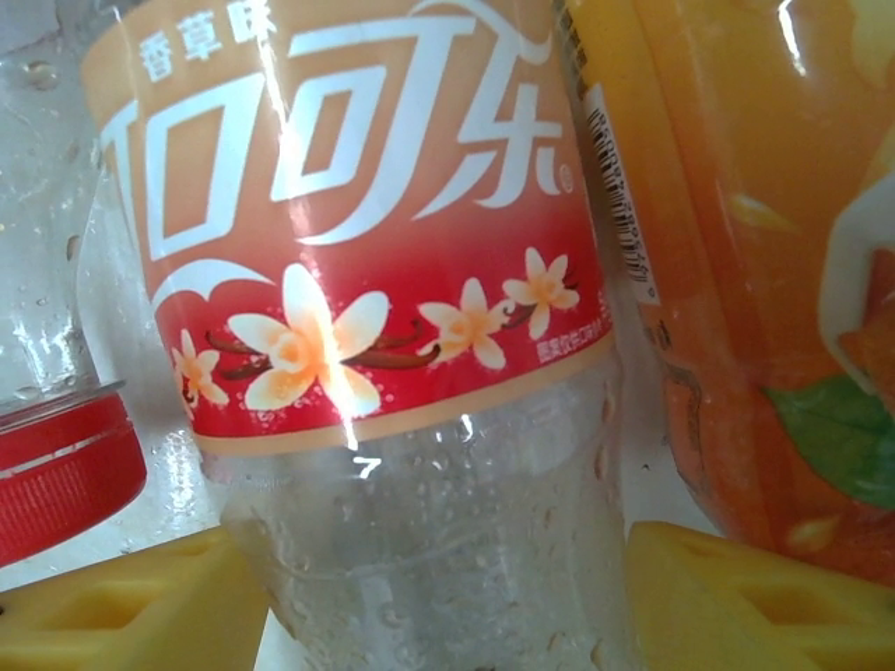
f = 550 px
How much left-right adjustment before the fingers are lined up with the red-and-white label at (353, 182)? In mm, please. Around 10 mm to the left.
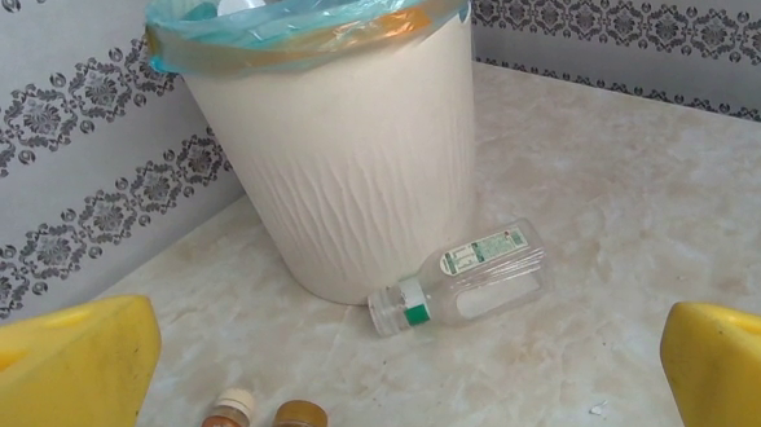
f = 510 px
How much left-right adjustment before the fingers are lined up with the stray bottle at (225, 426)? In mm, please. Around 138 mm to the left.
